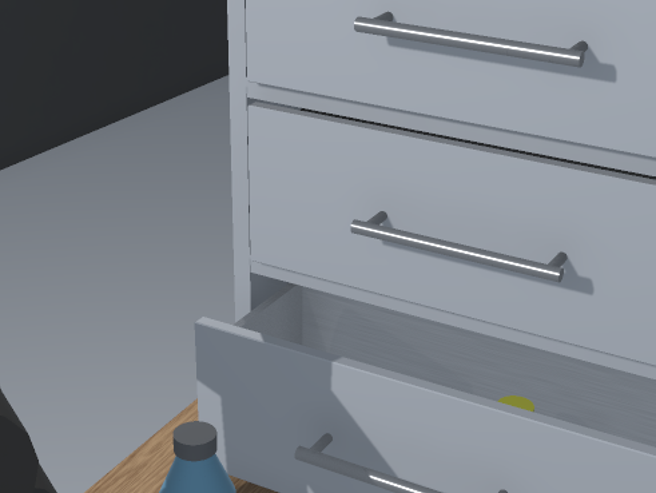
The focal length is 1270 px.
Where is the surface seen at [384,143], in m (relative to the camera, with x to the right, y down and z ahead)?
(0.043, -0.079, 0.981)

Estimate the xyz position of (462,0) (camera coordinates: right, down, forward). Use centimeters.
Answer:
(9.6, -17.5, 90.4)

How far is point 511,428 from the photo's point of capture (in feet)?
3.001

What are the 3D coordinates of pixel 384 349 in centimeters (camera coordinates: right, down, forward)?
(5.1, 9.3, 114.4)

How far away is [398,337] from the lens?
3.710 ft

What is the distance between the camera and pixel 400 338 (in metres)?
1.131

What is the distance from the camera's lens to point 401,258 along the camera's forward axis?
3.320 feet

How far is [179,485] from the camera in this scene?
871mm

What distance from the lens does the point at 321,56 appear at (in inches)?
38.59

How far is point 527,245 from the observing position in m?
0.951

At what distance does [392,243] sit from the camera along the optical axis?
3.318ft

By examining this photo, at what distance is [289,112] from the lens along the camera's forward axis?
1016 millimetres
